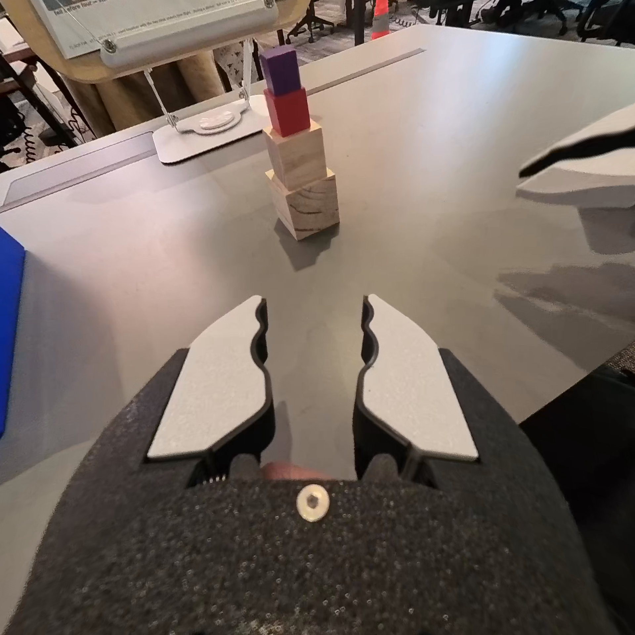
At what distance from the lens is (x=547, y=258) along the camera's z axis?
0.21 meters

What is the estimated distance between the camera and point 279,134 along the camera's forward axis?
209 mm

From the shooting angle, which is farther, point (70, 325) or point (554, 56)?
point (554, 56)

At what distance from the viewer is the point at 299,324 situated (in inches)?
8.43

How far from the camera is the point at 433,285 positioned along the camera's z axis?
21.6 centimetres

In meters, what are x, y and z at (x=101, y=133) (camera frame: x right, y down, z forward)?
(-1.026, -0.872, 1.264)

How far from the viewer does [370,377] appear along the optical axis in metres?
0.08

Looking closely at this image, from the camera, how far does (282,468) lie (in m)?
0.16

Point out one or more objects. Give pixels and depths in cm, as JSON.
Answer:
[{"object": "grey worktop", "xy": [446, 172], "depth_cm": 29.9}]

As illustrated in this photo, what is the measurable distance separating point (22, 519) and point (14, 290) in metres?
0.24

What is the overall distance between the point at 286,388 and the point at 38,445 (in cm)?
18.1

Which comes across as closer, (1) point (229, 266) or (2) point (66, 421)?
(2) point (66, 421)

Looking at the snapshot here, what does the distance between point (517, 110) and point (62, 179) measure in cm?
69.8

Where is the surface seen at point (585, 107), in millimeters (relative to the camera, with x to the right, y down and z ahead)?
(332, -259, 330)

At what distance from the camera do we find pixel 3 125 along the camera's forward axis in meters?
1.80

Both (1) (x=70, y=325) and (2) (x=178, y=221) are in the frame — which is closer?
(1) (x=70, y=325)

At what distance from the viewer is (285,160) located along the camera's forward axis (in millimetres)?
214

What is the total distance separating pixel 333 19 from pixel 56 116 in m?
4.00
